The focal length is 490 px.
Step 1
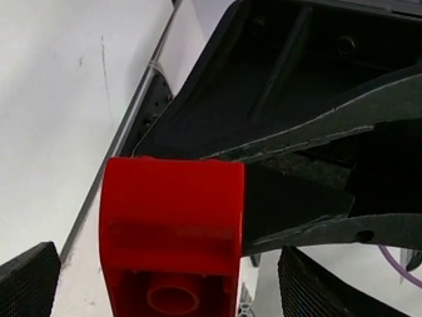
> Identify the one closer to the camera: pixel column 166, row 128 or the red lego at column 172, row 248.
the red lego at column 172, row 248
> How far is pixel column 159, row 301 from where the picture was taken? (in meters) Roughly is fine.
approx. 0.12 meters
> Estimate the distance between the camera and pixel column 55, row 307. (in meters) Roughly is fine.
approx. 0.41 meters
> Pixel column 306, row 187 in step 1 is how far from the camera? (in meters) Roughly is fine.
approx. 0.18 meters
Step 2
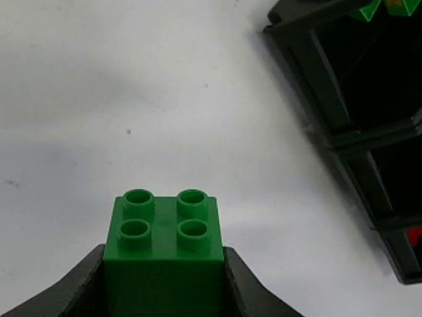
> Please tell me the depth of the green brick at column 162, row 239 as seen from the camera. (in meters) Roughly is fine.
approx. 0.14 meters
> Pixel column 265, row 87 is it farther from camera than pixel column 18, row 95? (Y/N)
Y
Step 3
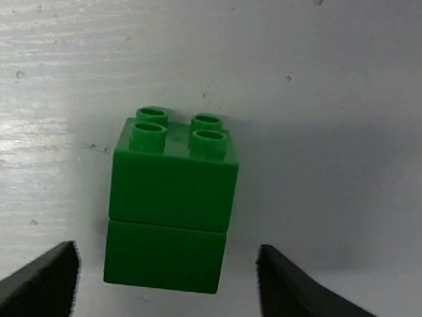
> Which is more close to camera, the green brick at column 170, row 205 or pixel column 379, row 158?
the green brick at column 170, row 205
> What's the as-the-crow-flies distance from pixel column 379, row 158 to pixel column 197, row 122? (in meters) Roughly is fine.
approx. 0.06 meters
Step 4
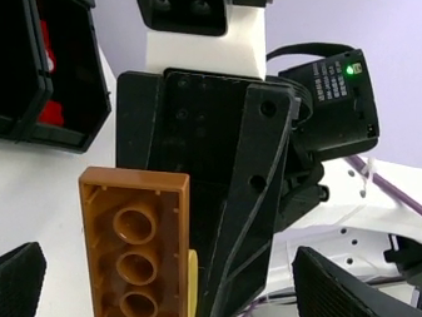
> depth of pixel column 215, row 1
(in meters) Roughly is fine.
approx. 0.21 meters
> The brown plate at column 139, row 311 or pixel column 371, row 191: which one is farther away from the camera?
pixel column 371, row 191
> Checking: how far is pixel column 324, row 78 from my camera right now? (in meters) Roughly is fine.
approx. 0.29 meters
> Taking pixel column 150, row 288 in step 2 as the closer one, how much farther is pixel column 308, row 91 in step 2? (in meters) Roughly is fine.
approx. 0.23 meters
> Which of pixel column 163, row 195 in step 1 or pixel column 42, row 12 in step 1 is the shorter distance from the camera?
pixel column 163, row 195 in step 1
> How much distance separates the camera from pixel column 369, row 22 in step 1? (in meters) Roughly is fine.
approx. 0.16 meters
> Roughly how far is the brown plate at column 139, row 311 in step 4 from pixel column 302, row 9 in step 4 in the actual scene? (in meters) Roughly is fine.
approx. 0.65 meters
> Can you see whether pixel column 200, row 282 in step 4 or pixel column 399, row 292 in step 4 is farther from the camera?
pixel column 399, row 292 in step 4
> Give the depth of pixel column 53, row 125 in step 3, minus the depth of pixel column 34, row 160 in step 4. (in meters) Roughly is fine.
-0.41 meters
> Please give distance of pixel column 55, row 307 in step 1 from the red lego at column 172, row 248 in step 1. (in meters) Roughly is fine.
approx. 0.35 meters
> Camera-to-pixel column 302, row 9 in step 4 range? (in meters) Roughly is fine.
approx. 0.73 meters
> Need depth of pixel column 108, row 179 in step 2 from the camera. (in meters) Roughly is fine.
approx. 0.31 meters
